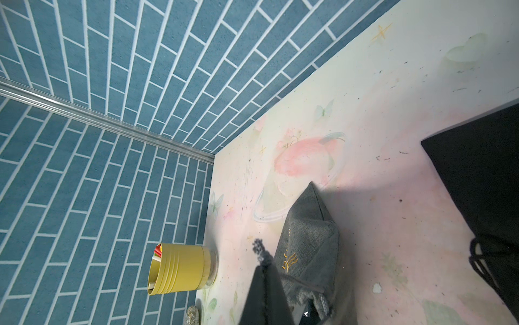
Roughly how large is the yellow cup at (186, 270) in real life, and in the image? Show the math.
Actual span ≈ 17.8 cm
Opposite edges: (150, 268), (215, 273)
Span in pixels = sqrt((215 - 150)^2 + (273 - 268)^2) = 65 px
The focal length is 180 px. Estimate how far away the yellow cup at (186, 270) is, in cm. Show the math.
Depth = focal length * actual span / span in pixels = 180 * 17.8 / 65 = 49.3 cm
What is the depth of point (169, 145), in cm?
71.5
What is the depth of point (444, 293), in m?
0.185
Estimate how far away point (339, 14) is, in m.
0.342
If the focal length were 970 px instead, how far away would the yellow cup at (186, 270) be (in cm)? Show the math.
Depth = focal length * actual span / span in pixels = 970 * 17.8 / 65 = 265.6 cm
